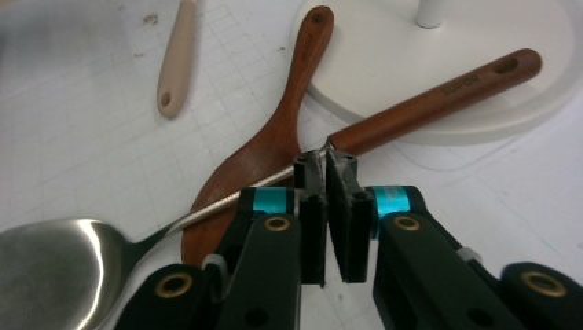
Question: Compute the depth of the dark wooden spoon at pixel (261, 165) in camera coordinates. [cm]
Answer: Around 17.3 centimetres.

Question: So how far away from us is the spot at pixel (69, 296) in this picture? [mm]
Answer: Around 166 millimetres.

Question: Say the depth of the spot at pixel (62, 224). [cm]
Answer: Around 18.9 centimetres.

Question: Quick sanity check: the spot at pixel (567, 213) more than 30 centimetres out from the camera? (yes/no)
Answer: No.

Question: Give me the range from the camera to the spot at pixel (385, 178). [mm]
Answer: Around 176 millimetres.

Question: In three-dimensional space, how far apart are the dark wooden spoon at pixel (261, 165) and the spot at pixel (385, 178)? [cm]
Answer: Around 7.3 centimetres.

